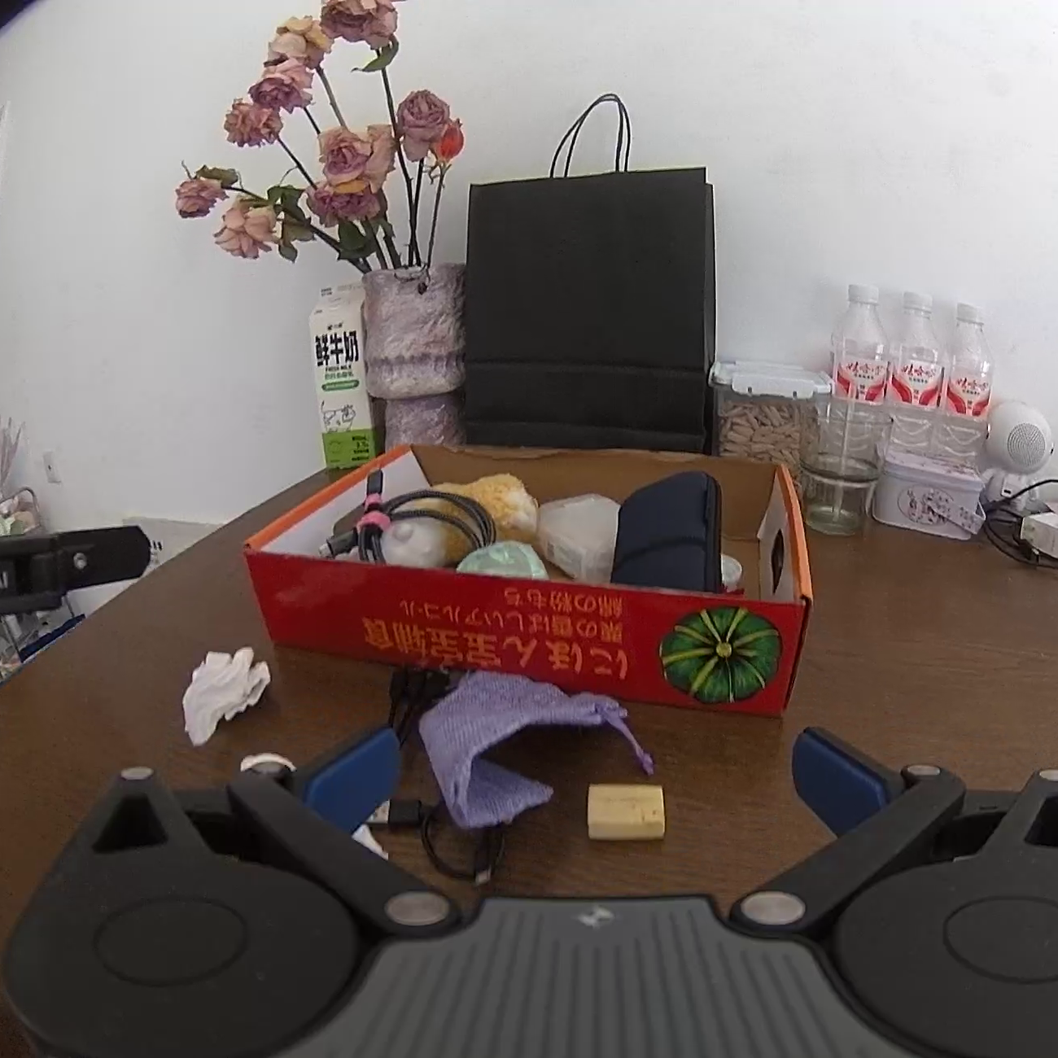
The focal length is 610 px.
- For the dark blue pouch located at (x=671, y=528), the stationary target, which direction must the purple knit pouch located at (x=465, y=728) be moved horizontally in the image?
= right
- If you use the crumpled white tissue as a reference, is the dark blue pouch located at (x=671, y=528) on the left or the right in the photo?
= right
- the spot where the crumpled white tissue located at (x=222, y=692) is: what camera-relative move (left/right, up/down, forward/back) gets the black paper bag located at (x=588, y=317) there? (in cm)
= left by 19.4; down by 31.9; back by 26.7
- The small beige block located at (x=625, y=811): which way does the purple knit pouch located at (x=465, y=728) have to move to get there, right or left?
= right
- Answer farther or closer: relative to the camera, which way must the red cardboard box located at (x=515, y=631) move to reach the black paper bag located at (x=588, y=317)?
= farther
